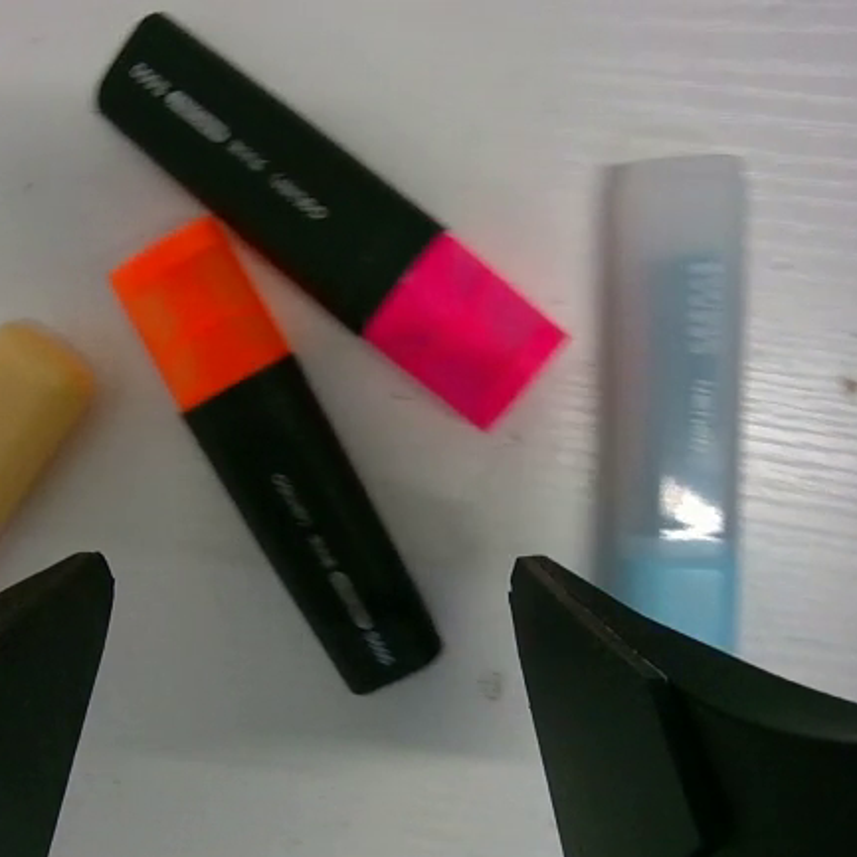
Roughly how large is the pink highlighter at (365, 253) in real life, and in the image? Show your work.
Physical span ≈ 10.1 cm
Edge pixels: (117, 61), (529, 380)
Span in the image = sqrt((529 - 117)^2 + (380 - 61)^2) = 521 px
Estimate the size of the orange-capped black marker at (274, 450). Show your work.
Physical span ≈ 10.2 cm
Edge pixels: (158, 244), (402, 677)
Span in the image = sqrt((402 - 158)^2 + (677 - 244)^2) = 497 px
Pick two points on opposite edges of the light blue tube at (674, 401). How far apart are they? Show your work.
Physical span ≈ 2.4 cm
Edge pixels: (611, 401), (739, 403)
Span in the image = sqrt((739 - 611)^2 + (403 - 401)^2) = 128 px
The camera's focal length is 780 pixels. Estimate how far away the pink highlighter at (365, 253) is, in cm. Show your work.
Distance from the camera = focal length * physical span / span in the image = 780 * 10.1 / 521 = 15.1 cm
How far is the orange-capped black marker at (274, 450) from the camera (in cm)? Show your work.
Distance from the camera = focal length * physical span / span in the image = 780 * 10.2 / 497 = 16.0 cm
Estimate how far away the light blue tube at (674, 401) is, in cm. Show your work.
Distance from the camera = focal length * physical span / span in the image = 780 * 2.4 / 128 = 14.6 cm
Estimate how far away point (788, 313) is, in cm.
15.3
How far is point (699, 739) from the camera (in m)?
0.073
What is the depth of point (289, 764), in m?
0.184
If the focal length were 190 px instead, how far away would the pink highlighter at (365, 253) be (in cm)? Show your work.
Distance from the camera = focal length * physical span / span in the image = 190 * 10.1 / 521 = 3.7 cm
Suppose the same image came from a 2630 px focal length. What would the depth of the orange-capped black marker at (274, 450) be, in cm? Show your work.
Distance from the camera = focal length * physical span / span in the image = 2630 * 10.2 / 497 = 54.0 cm
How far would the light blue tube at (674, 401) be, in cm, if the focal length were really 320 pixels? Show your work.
Distance from the camera = focal length * physical span / span in the image = 320 * 2.4 / 128 = 6.0 cm
